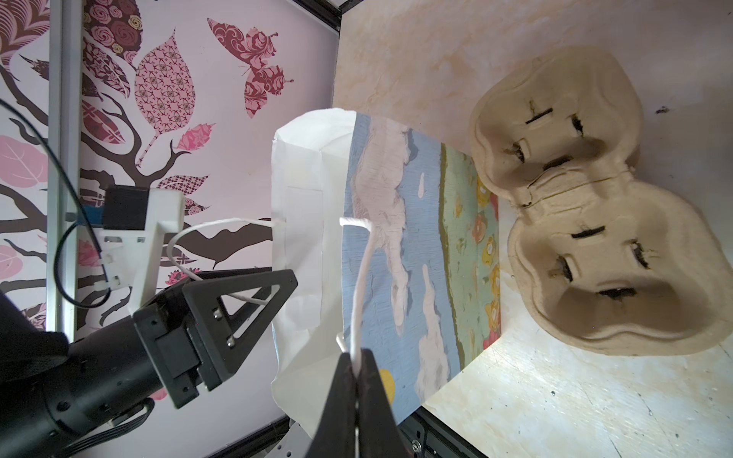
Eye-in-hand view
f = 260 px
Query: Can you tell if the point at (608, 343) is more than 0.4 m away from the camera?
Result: No
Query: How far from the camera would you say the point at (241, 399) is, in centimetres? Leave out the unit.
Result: 62.8
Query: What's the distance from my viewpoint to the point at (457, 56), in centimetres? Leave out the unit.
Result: 39.8
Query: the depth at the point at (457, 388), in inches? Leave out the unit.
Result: 14.6
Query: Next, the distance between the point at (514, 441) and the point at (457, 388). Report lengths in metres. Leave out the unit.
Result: 0.078
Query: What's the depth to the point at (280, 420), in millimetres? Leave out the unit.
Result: 711
